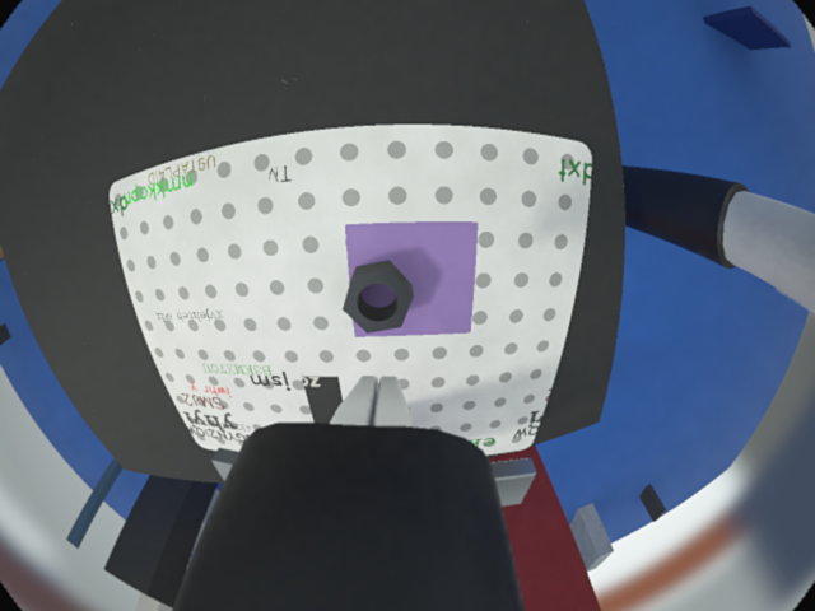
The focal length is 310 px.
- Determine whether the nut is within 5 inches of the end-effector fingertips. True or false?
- true
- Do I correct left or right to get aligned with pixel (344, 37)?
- left
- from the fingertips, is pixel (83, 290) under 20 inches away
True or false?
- true
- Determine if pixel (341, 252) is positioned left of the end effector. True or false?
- true
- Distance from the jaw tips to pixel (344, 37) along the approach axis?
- 3.7 inches
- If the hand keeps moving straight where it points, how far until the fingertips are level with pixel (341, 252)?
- 3.7 inches
